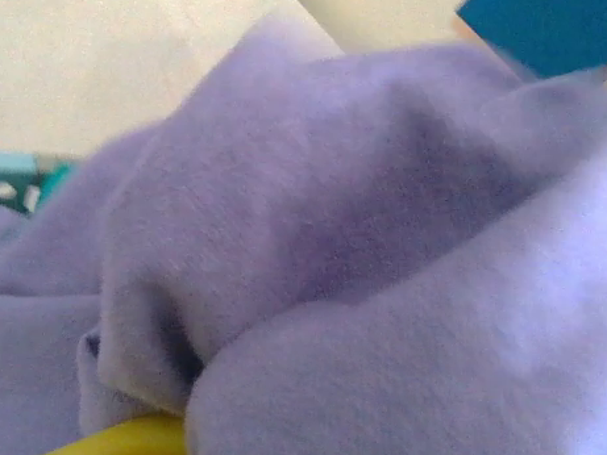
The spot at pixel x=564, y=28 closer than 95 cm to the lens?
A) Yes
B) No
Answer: A) Yes
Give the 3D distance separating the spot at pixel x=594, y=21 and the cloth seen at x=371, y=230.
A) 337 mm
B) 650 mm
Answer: B) 650 mm
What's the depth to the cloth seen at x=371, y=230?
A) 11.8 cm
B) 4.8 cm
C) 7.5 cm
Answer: C) 7.5 cm
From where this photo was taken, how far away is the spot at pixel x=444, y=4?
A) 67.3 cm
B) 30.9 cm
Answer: A) 67.3 cm
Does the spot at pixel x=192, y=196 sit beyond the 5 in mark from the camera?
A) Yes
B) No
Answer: B) No
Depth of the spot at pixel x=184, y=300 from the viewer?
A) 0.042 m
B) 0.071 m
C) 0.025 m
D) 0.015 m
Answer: B) 0.071 m
